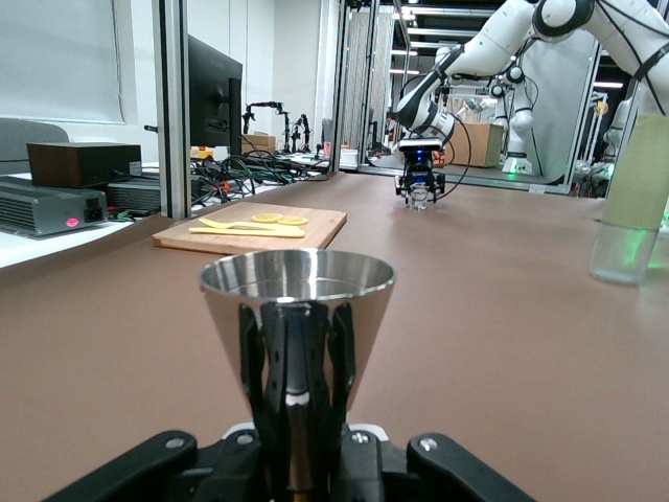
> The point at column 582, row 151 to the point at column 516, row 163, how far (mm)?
about 617mm
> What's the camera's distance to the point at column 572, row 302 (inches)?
about 19.5in
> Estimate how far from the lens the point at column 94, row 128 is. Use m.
about 2.678m
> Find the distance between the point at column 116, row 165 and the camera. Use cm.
about 78.8cm
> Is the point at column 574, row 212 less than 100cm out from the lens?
no
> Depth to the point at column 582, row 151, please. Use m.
about 2.203m
